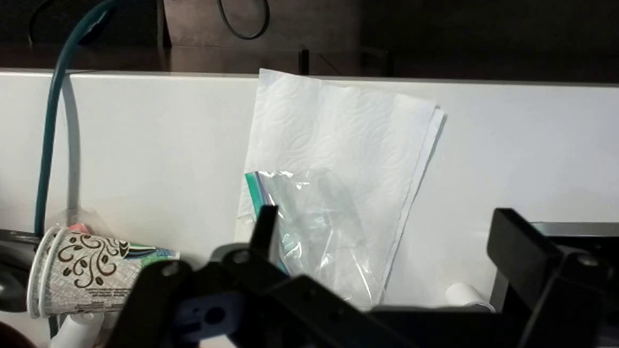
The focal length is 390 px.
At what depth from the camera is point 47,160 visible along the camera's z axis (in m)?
0.38

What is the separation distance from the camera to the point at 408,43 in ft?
4.03

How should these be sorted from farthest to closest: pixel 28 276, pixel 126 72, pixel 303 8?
pixel 303 8 > pixel 28 276 > pixel 126 72

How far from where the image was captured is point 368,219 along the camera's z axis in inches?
17.05

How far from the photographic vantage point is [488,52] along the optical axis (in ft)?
4.10

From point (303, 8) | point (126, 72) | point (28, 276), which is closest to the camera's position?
point (126, 72)

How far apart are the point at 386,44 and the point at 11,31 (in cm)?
110.9

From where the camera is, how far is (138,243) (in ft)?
1.44

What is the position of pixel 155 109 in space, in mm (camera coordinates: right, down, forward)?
(-152, -63, 388)

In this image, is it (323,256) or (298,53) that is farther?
(298,53)

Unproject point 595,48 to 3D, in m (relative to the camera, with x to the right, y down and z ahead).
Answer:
(0.915, -0.402, 1.261)

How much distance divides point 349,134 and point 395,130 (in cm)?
4.7

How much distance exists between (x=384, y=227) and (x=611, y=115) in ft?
0.85

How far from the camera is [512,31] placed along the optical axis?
123.3 cm

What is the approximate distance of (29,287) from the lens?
1.128 feet

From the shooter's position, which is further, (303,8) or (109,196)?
(303,8)

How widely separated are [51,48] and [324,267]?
116.9 centimetres

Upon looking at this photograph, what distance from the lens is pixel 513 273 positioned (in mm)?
141

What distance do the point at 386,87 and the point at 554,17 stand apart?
1.16 m

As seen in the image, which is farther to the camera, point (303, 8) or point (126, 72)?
point (303, 8)

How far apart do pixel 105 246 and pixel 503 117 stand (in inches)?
16.49

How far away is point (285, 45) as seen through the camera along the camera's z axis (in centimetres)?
120.3

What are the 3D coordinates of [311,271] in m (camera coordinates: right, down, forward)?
(0.003, 0.109, 0.435)
